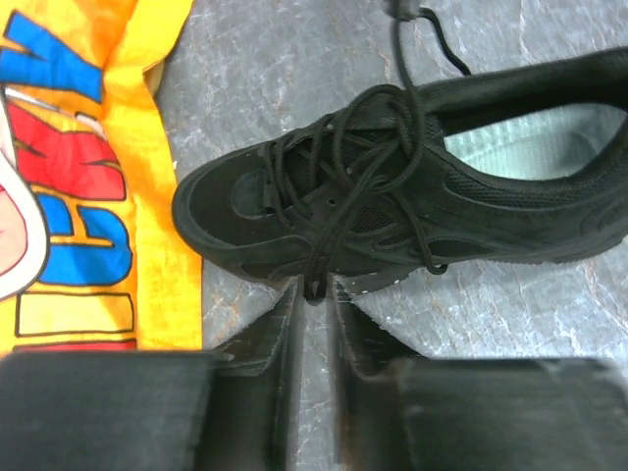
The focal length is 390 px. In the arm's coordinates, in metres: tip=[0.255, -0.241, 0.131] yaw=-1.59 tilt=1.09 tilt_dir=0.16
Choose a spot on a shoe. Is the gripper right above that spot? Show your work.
Shoe: at (500, 166)
Where the gripper would land: (374, 294)
Gap right in the image ≈ 0.079 m
Gap up in the image ≈ 0.066 m
Image right, in the arm's axes = (cos(yaw), sin(yaw)) = (cos(-1.59), sin(-1.59)) = (-0.019, -1.000)
Image up, in the arm's axes = (-sin(yaw), cos(yaw)) = (1.000, -0.019)
Move = gap right · image right + gap up · image up = 0.079 · (-0.019, -1.000) + 0.066 · (1.000, -0.019) = (0.064, -0.080) m
New position = tip + move = (0.255, -0.241) + (0.064, -0.080) = (0.319, -0.321) m
Length of the move = √(0.064² + (-0.080)²) = 0.102 m
Lined up (within 0.02 m)? 0.102 ≥ 0.02, so no
